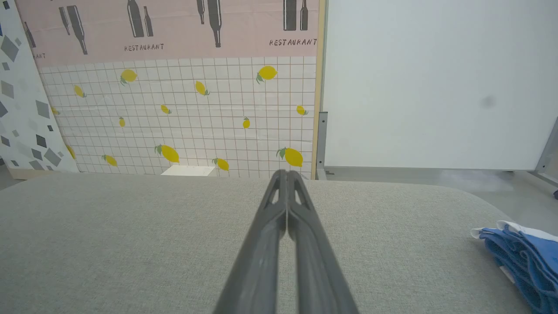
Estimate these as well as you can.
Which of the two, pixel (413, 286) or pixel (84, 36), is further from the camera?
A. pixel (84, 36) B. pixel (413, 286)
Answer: A
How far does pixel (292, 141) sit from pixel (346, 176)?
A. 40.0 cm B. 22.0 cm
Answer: A
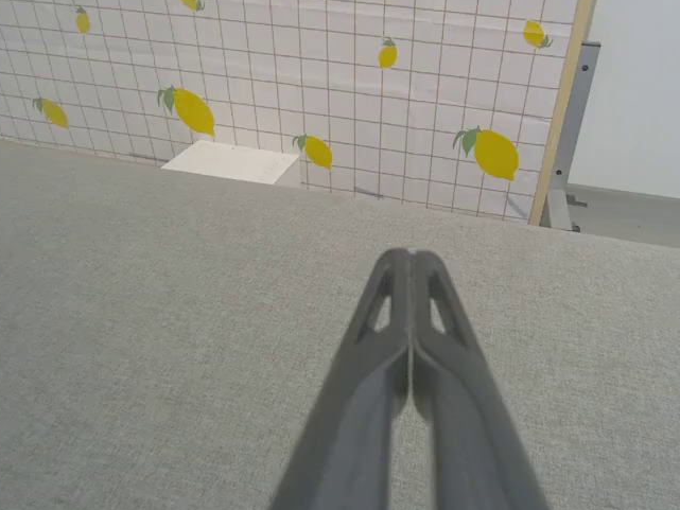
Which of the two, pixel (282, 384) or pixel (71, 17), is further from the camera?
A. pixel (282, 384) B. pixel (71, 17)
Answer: B
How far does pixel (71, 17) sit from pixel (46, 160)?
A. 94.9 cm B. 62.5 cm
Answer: B
